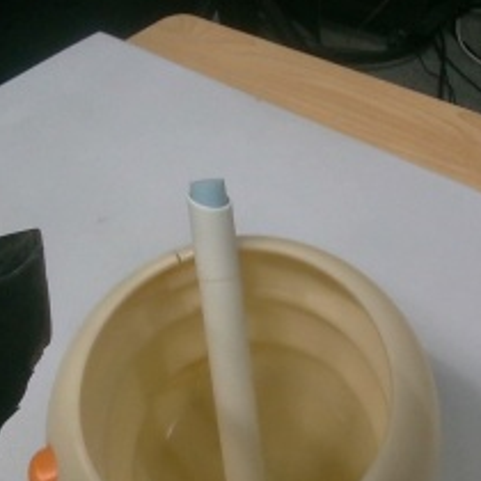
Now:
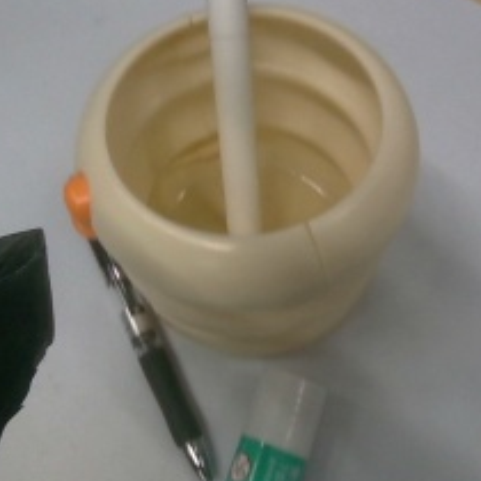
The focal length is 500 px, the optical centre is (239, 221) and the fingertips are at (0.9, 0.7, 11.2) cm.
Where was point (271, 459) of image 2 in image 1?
out of view
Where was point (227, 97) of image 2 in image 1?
[218, 339]
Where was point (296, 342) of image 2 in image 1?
out of view
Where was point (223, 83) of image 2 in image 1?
[212, 325]
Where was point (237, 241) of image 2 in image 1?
out of view
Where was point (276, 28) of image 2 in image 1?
[268, 259]
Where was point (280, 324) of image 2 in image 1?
out of view
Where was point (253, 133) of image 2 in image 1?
[247, 374]
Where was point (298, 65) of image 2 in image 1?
[294, 289]
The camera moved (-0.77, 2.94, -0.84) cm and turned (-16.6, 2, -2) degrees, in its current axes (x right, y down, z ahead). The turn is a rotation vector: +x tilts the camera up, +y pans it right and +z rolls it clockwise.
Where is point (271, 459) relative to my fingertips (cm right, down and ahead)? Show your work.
Same point in image 1: out of view, so can't triangulate
Depth by eye ≈ 16.9 cm
Right of the camera = (x - centre x) * depth / focal length = (271 - 239) * 16.9 / 500 = 1.1 cm
Down from the camera = (y - centre y) * depth / focal length = (459 - 221) * 16.9 / 500 = 8.0 cm
Offset = (right, down, depth) - fingertips = (1.1, 8.0, 16.9) - (0.9, 0.7, 11.2) = (0.2, 7.3, 5.7) cm
Is that point where the fingertips would close? no
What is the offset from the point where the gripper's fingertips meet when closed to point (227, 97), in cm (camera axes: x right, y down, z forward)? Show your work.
Same point in image 1: (218, 339)
Lens distortion: small
Corrected for the turn = (218, 339) rotated by (16.6, -2, 2) degrees = (200, 191)
Parallax in y = 191 - 97 = 94 px
Pixels from centre = 191 - 221 = -30 px
Depth = (focal length * move down - pixels from centre * move ahead) / parallax = (500 * 2.94 - (-30) * (-0.84)) / 94 = (1470 - 25.2) / 94 = 1444.8 / 94 = 15.4 cm
Right of the camera = (x - centre x) * depth / focal length = (227 - 239) * 15.4 / 500 = -0.4 cm
Down from the camera = (y - centre y) * depth / focal length = (97 - 221) * 15.4 / 500 = -3.8 cm
Offset = (right, down, depth) - fingertips = (-0.4, -3.8, 15.4) - (0.9, 0.7, 11.2) = (-1.3, -4.5, 4.2) cm
Is that point where the fingertips would close? no
